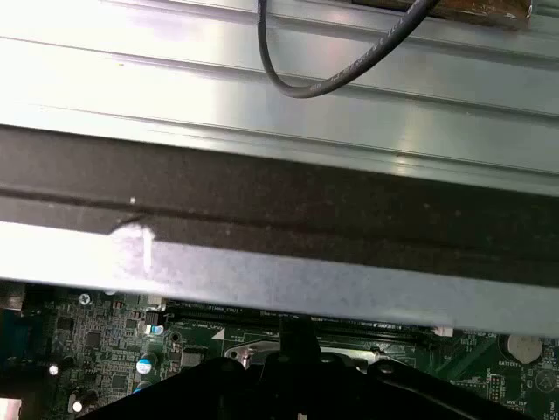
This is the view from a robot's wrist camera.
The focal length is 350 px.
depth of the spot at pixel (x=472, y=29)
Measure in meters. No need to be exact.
0.24
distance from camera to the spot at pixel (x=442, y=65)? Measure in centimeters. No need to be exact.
24
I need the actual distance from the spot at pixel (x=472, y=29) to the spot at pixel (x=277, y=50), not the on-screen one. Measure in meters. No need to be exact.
0.14
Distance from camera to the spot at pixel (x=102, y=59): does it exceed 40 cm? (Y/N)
N
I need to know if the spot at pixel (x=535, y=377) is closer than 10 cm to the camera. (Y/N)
N
